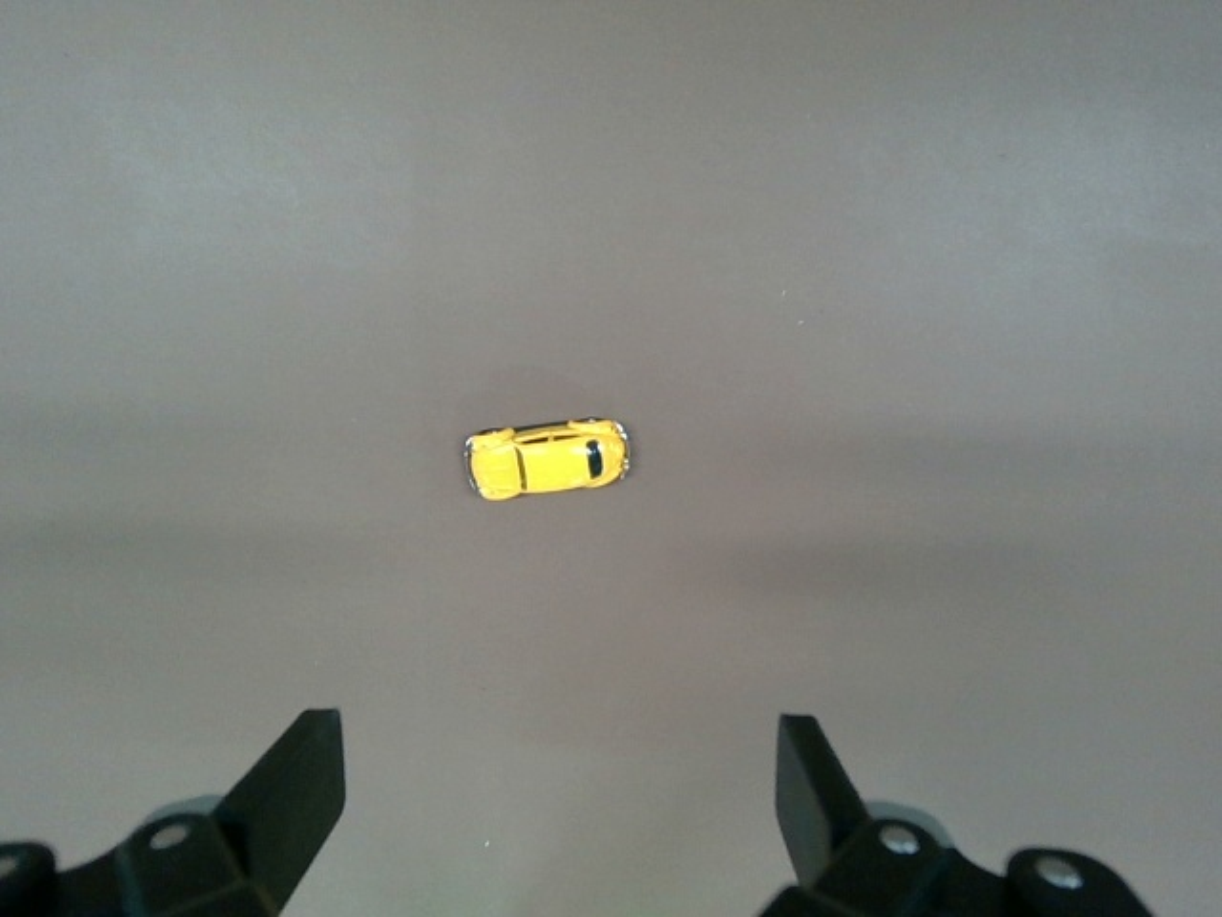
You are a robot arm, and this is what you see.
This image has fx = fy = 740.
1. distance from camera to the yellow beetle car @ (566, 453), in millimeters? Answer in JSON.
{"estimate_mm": 489}
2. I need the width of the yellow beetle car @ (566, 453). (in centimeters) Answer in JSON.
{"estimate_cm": 4.6}
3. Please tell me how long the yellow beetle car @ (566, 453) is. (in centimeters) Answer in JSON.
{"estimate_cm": 11.2}
